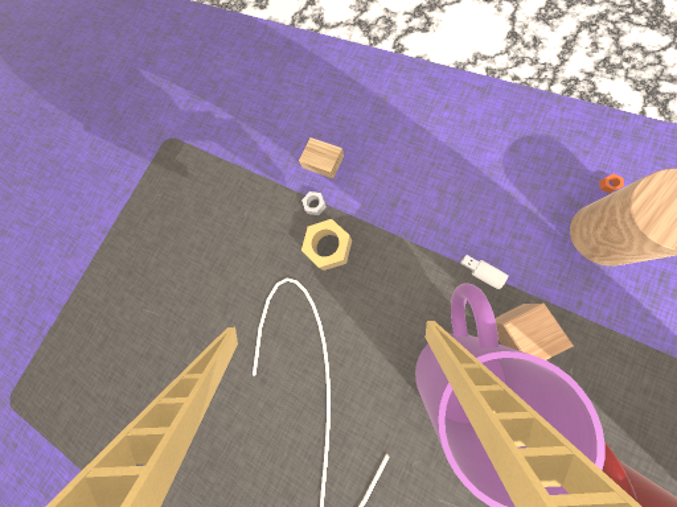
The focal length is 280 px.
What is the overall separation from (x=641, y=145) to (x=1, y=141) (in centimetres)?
70.1

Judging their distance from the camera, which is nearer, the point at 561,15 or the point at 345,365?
the point at 345,365

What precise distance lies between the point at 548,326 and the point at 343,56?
317mm

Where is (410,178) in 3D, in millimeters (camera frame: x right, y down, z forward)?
(68, -70, 262)

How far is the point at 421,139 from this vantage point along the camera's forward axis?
0.268m

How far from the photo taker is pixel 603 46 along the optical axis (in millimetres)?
1014

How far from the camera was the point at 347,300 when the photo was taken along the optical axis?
0.250m

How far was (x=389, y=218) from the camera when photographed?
259mm

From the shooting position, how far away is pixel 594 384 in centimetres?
20.9

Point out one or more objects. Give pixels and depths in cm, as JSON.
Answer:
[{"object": "plug", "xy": [485, 272], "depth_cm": 22.6}, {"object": "block", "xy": [532, 332], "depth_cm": 19.3}, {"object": "nut", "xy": [321, 233], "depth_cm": 25.2}, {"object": "cylinder", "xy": [630, 222], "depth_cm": 17.6}, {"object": "mug", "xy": [524, 380], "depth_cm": 18.3}]

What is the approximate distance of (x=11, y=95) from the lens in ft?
1.216

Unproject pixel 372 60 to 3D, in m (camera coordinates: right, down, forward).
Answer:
(0.036, -0.204, 0.293)

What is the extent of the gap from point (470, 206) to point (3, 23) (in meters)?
0.686

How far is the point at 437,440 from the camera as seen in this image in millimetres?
218

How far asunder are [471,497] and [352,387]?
115 millimetres

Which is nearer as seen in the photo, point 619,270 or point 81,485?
point 81,485

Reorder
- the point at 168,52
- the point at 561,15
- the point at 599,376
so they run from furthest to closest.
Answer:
the point at 561,15
the point at 168,52
the point at 599,376

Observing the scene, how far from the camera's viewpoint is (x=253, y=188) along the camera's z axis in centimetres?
28.6
